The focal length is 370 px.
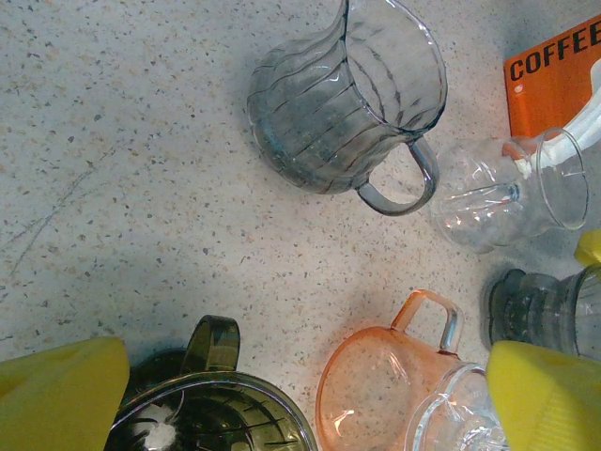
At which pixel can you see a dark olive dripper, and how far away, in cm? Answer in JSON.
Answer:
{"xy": [211, 413], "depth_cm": 17.4}

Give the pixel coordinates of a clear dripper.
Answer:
(460, 417)

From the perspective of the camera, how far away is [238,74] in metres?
0.251

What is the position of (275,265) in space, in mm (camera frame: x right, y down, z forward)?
(-17, 27, 248)

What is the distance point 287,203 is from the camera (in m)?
0.258

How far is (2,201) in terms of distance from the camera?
17.8 cm

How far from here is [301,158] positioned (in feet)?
0.737

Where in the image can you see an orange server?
(376, 385)

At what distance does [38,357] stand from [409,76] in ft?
0.765

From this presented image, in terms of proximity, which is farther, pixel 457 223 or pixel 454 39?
pixel 454 39

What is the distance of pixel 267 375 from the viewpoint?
236 millimetres

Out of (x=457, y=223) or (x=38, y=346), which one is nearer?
(x=38, y=346)

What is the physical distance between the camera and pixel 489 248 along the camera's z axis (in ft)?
1.076

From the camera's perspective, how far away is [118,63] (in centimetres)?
21.2

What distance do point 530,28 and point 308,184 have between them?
429 mm

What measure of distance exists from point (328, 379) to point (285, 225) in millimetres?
109

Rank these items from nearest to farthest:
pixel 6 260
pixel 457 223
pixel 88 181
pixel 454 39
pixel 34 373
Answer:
pixel 34 373
pixel 6 260
pixel 88 181
pixel 457 223
pixel 454 39

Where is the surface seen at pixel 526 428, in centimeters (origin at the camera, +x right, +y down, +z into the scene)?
(4.9, 4.4, 7.8)

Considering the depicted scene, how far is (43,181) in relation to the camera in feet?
0.616

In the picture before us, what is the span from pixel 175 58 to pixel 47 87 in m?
0.074
